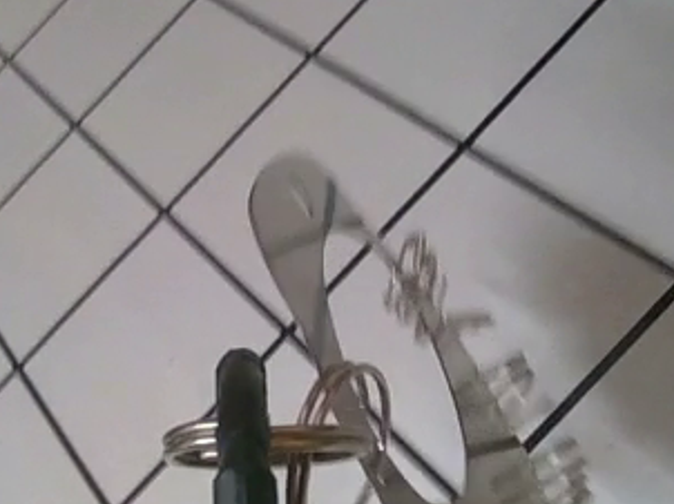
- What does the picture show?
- A shiny, curved metal object with metal rings and a dark rod-like piece is seen over a white tiled surface with dark grid lines, partly blurred by motion.
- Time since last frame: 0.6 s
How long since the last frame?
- 0.6 s
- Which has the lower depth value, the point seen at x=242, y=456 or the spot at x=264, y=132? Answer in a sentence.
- In the comparison between the point seen at x=242, y=456 and the spot at x=264, y=132, the closer to the camera is the point seen at x=242, y=456.
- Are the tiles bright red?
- No, they're white.
